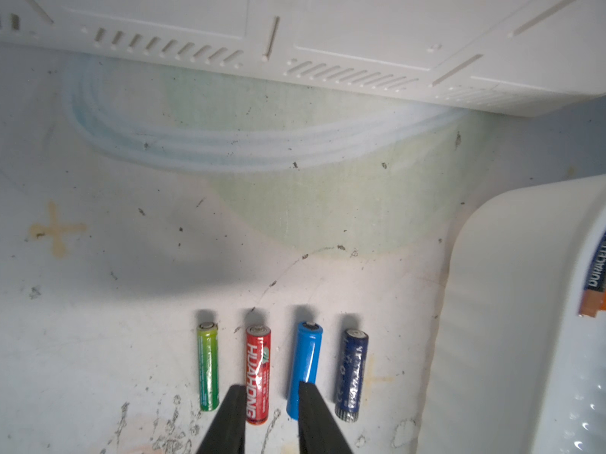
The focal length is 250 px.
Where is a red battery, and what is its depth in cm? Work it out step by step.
Location: (258, 369)
Endpoints: (256, 425), (258, 325)
Span in the image = sqrt((258 - 256)**2 + (425 - 325)**2) = 100 px
True span ~ 5.0 cm
Distance = focal length * true span / span in the image = 250 * 5.0 / 100 = 12.5 cm
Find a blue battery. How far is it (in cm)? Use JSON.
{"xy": [305, 361], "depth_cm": 13.6}
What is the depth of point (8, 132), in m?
0.111
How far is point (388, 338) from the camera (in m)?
0.155
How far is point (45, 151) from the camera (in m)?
0.114
